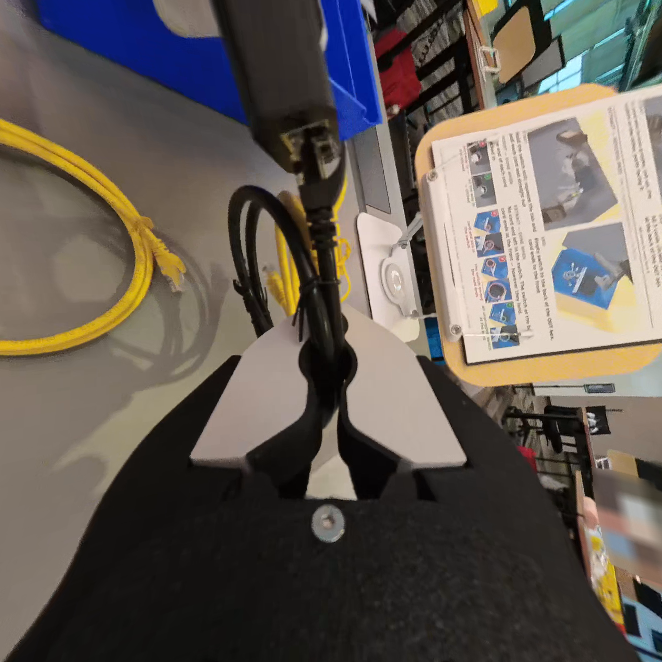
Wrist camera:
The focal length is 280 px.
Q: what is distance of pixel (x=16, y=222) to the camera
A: 16.5 centimeters
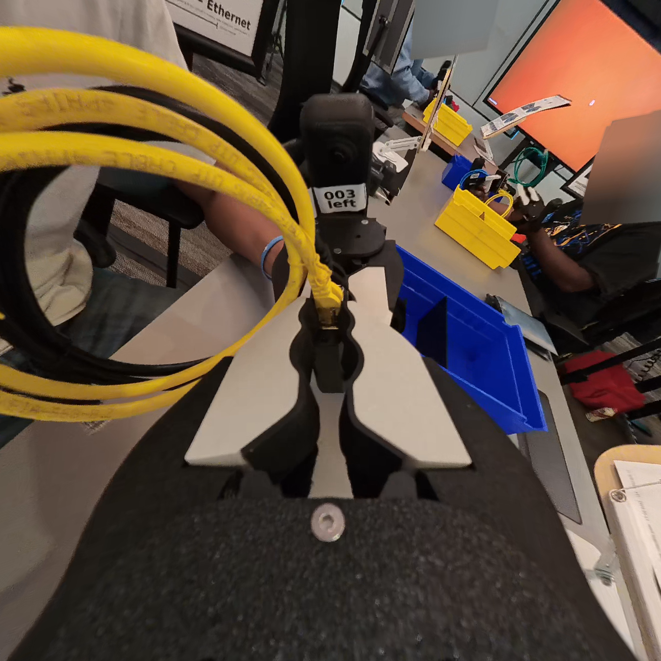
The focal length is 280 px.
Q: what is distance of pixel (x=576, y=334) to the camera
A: 113.8 centimeters
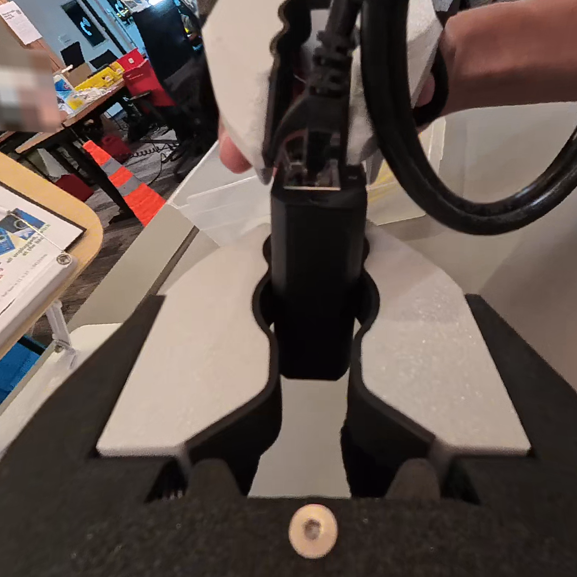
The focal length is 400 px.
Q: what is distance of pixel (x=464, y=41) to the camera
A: 21.8 centimeters
